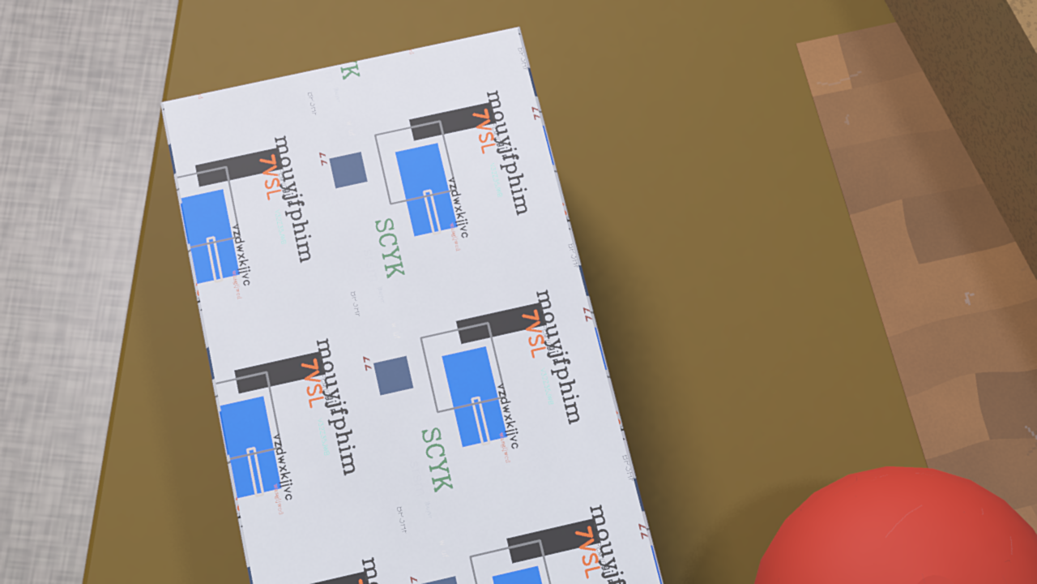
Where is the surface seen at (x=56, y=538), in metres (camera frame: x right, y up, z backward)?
(-0.374, -0.199, -1.486)

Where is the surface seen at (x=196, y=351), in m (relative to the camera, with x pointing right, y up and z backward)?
(-0.096, -0.018, -0.546)

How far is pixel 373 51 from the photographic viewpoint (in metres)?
0.577

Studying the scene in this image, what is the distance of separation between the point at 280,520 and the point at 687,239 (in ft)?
0.535

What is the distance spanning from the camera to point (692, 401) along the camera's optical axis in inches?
21.30

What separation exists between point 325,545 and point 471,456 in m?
0.043

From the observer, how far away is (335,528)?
1.515ft

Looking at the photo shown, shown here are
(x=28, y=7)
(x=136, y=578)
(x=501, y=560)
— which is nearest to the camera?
(x=501, y=560)

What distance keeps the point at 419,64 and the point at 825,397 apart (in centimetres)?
15.5

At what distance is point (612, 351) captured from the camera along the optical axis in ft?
1.791

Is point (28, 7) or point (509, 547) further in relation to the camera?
point (28, 7)

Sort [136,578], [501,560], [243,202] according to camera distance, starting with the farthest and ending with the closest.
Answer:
[136,578] → [243,202] → [501,560]

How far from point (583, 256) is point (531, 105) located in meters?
0.071

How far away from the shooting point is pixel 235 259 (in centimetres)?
48.4

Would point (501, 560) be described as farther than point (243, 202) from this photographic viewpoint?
No

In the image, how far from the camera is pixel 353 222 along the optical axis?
0.488m

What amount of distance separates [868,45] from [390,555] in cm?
23.3

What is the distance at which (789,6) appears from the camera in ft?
1.909

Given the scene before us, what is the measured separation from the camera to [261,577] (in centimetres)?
45.8

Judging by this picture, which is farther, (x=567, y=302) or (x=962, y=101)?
(x=962, y=101)

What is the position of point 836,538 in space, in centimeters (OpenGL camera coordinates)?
(8.0, -6.2, -46.0)

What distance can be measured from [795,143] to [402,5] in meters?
0.131

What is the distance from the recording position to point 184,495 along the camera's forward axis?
20.96 inches
